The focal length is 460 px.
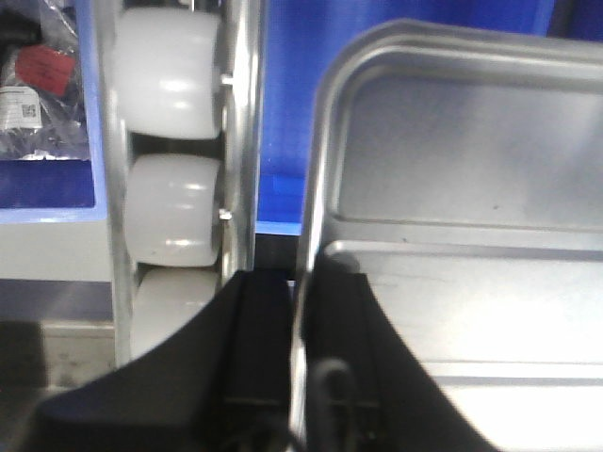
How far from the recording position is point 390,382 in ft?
0.236

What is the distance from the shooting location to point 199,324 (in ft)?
0.280

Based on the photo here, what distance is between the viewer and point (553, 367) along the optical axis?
15.0 cm

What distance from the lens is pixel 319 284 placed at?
10.5 centimetres

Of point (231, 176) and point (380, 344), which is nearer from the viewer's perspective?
point (380, 344)

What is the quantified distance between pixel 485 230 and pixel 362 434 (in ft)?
0.263

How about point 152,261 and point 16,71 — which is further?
point 16,71

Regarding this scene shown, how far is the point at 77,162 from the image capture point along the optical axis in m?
0.598

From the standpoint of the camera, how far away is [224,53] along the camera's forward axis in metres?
0.111

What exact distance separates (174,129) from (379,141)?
49mm

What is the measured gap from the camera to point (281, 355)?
3.21 inches

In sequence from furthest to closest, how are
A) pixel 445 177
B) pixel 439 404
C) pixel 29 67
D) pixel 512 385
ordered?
pixel 29 67 → pixel 512 385 → pixel 445 177 → pixel 439 404

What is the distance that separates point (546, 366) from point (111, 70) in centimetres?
15.4

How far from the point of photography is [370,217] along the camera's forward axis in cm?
11.9

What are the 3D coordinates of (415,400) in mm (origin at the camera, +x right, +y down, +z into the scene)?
(18, 28, 68)

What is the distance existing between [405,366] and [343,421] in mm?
15

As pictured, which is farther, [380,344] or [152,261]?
[152,261]

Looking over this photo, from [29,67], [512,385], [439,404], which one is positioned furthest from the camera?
[29,67]

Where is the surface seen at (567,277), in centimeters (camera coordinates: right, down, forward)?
(8.2, 2.1, 13.9)

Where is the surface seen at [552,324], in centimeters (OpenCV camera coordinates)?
(8.0, 3.6, 14.4)

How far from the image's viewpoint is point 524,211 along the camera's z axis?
0.129m

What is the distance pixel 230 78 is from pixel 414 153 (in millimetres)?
48

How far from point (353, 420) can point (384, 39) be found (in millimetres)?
73
